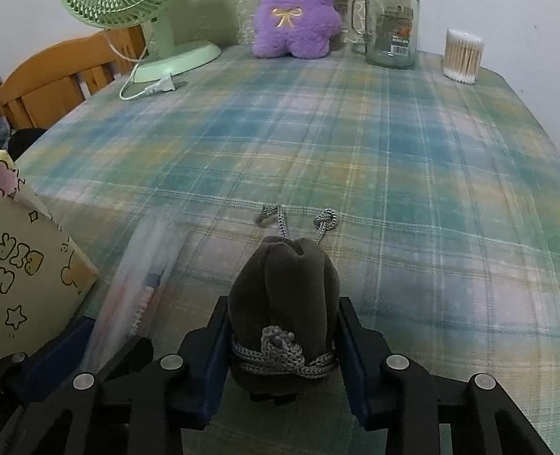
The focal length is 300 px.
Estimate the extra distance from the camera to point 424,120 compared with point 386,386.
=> 181 mm
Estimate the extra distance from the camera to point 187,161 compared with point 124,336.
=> 106 mm
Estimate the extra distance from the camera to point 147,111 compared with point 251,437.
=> 227 mm
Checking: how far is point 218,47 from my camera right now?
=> 470 mm
